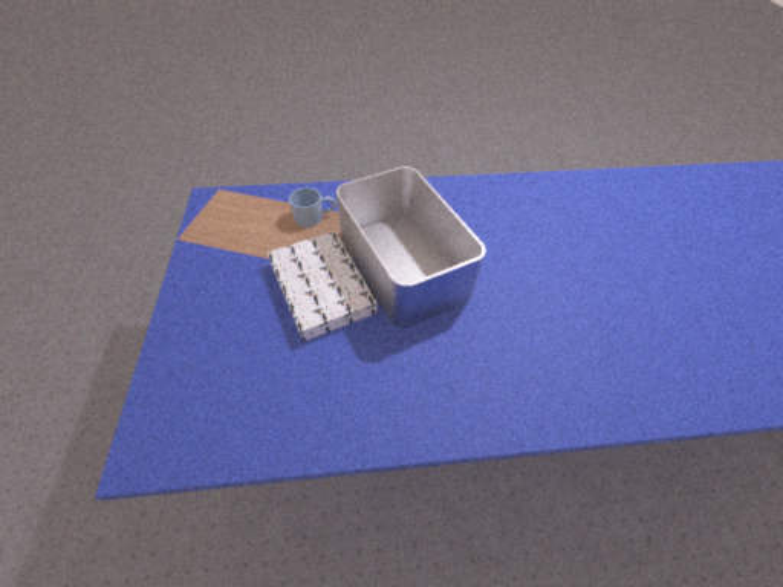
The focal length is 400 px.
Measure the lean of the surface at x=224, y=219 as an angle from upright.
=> 90 degrees
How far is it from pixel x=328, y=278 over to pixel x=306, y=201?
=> 30 cm
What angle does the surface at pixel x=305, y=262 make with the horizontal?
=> 0 degrees
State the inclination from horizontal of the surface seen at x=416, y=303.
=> 90 degrees
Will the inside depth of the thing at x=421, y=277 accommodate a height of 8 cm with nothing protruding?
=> Yes
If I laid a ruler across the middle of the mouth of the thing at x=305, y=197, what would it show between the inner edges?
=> 8 cm
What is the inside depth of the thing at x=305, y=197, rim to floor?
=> 7 cm
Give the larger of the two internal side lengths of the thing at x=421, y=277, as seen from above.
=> 33 cm
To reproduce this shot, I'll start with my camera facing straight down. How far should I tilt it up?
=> 38 degrees
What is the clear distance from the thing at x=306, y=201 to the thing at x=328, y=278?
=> 8 cm
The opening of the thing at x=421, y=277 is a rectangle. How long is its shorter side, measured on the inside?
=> 20 cm
